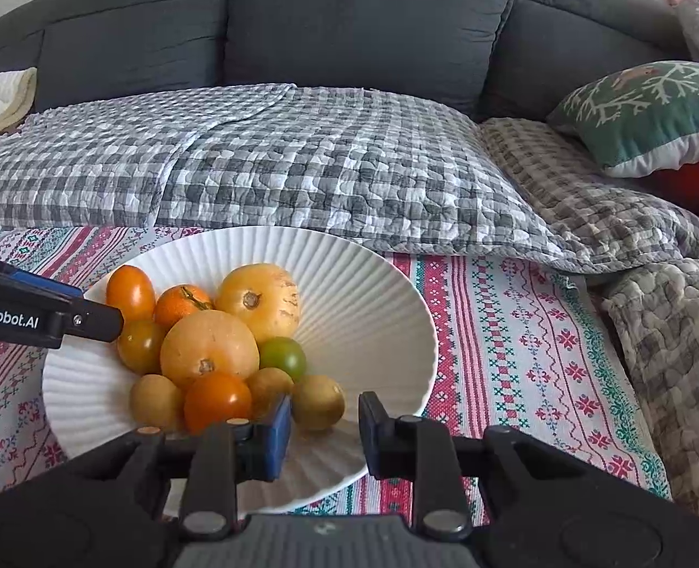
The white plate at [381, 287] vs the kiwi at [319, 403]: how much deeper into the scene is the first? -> around 10.6 centimeters
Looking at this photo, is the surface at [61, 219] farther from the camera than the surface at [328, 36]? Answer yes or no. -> no
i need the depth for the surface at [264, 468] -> around 9.0 centimeters
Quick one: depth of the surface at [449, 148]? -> around 44.4 centimeters
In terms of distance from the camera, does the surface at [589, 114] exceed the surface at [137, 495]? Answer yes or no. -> yes
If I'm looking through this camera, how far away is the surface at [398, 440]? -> around 9.8 centimeters
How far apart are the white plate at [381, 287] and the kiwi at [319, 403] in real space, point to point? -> around 11.7 centimeters
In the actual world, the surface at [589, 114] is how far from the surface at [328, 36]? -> around 52.2 centimeters
